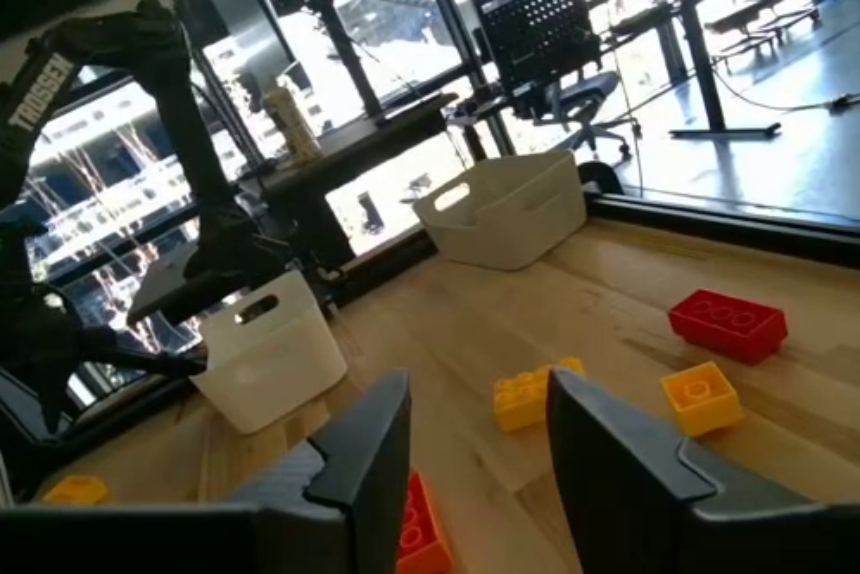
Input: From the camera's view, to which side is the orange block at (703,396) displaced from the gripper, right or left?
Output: right
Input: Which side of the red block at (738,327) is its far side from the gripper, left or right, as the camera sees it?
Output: right
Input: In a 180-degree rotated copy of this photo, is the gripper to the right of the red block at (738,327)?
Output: yes
